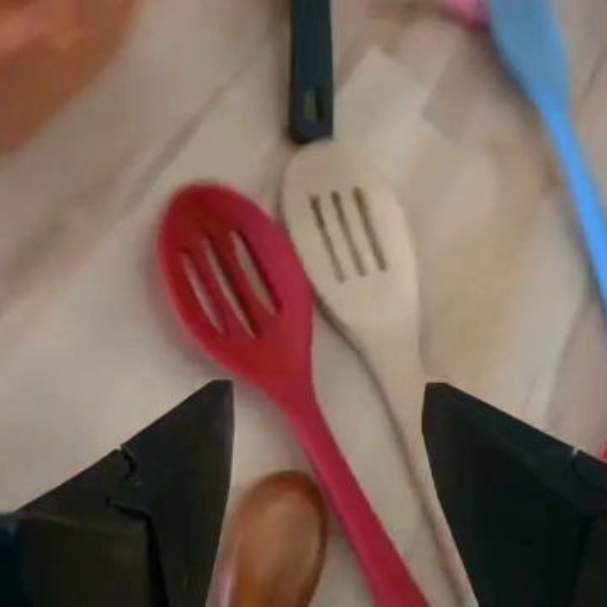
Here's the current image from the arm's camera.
**Question:** Give the up/down error between the gripper's forward axis and the wooden spoon seen at 273,540, measured in the wrist camera view. Give it in cm.
**Answer:** 9cm down

**Question:** Is the wooden spoon seen at 273,540 on the gripper's right or left side?
**Answer:** left

**Question:** Is the tool tip left of the red spoon seen at 238,299?
**Answer:** no

**Question:** how far do I still have to push forward to be even with the wooden spoon seen at 273,540
Give it in cm.
**Answer:** about 6cm

**Question:** The red spoon seen at 238,299: how far in front of the fingers, along the direction the hand points (cm)?
**Answer:** about 12cm

